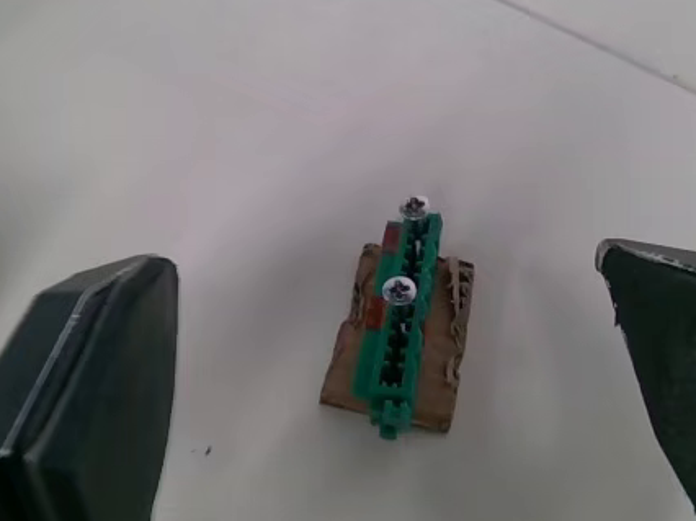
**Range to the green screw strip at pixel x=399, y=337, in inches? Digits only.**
5

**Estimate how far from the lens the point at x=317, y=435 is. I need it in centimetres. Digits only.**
13

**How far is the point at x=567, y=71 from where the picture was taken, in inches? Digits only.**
7

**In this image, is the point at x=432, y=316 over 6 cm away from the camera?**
yes

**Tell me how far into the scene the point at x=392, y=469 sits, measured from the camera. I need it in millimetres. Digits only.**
122

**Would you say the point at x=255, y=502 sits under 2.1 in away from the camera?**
no

